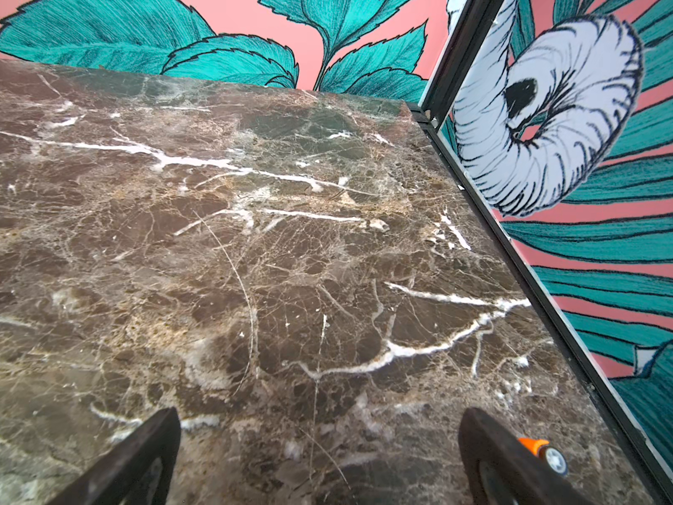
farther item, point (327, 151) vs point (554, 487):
point (327, 151)
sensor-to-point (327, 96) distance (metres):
0.363
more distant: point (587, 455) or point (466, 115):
point (466, 115)
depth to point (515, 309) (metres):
0.224
